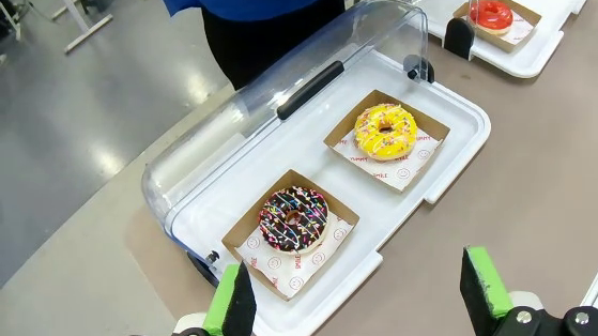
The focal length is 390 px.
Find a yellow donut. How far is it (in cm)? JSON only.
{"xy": [386, 128], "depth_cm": 57.8}
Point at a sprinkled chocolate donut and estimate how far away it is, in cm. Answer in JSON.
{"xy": [293, 217], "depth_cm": 49.7}
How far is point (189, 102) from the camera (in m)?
1.977
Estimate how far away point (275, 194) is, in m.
0.525
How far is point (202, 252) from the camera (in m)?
0.502
